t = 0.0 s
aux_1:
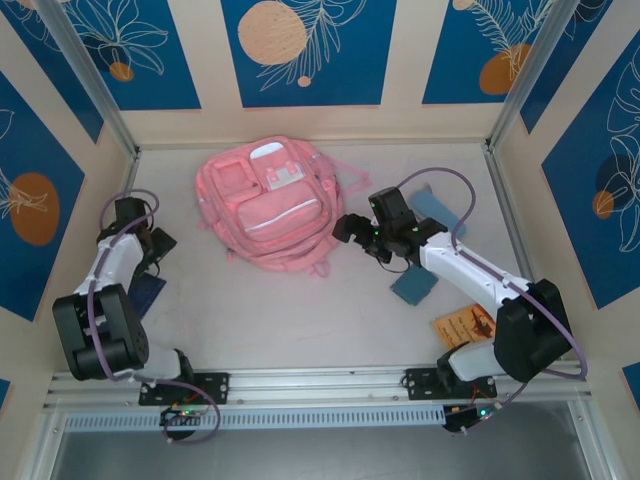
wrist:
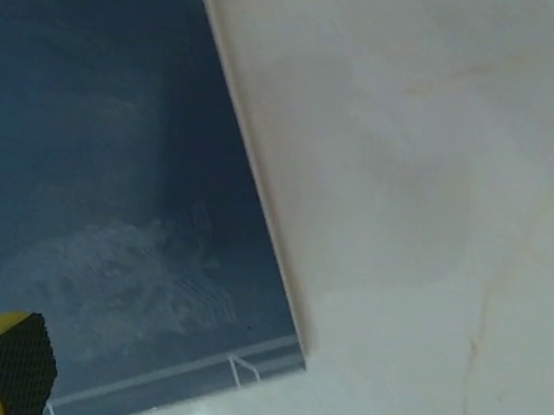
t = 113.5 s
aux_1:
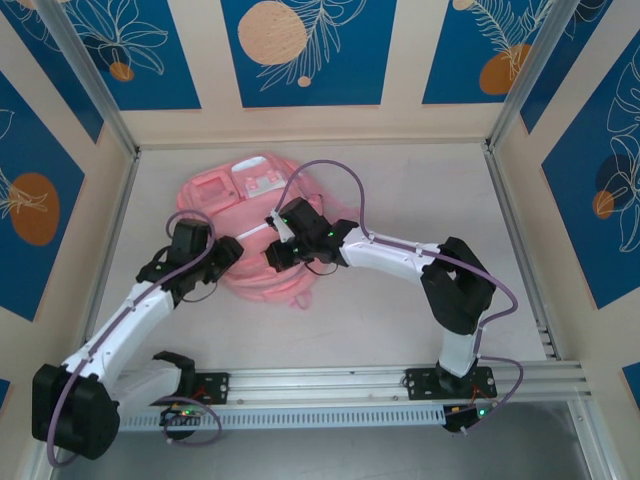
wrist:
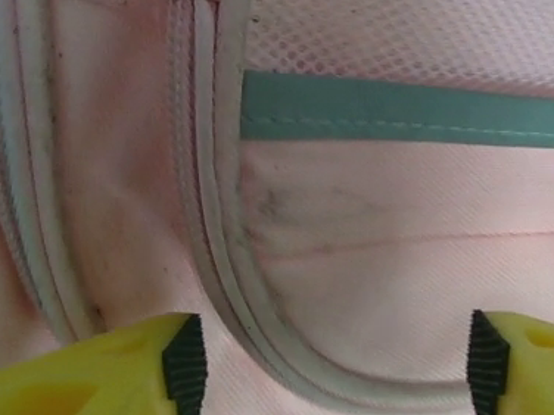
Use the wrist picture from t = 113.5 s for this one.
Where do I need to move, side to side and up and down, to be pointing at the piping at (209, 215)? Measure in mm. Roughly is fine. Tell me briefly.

Just 20 millimeters left and 21 millimeters up.

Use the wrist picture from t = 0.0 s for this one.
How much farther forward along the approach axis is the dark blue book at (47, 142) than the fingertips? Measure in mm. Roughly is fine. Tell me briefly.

About 61 millimeters along the axis.

